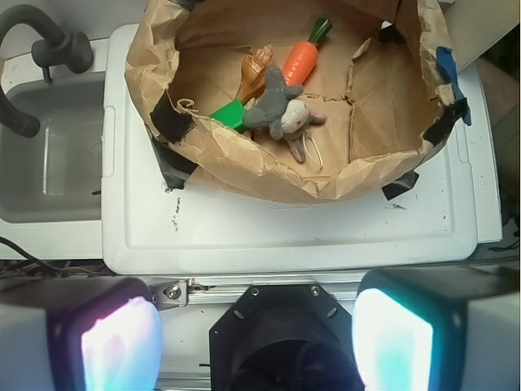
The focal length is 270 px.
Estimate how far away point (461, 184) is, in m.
0.282
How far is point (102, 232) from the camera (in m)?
0.294
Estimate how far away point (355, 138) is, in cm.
28.0
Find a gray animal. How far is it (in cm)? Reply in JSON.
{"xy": [269, 110], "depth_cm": 24.7}
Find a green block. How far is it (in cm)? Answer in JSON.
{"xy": [230, 114], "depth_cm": 27.0}
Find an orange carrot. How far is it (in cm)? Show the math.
Location: (301, 61)
Edges: (295, 45), (316, 57)
Span in the image = sqrt((316 - 295)**2 + (57 - 45)**2) = 24 px
Physical span ~ 2.6 cm
Distance from the camera = focal length * physical span / span in the image = 270 * 2.6 / 24 = 29.2 cm
